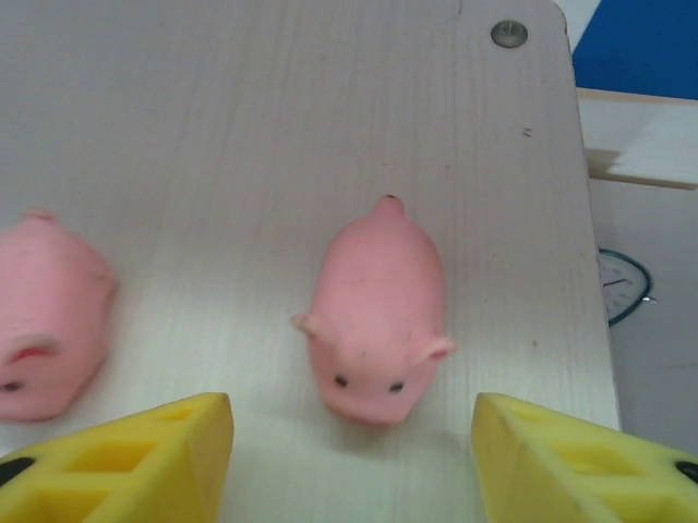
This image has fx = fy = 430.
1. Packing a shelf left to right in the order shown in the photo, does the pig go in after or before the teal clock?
before
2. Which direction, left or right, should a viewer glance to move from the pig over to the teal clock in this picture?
right
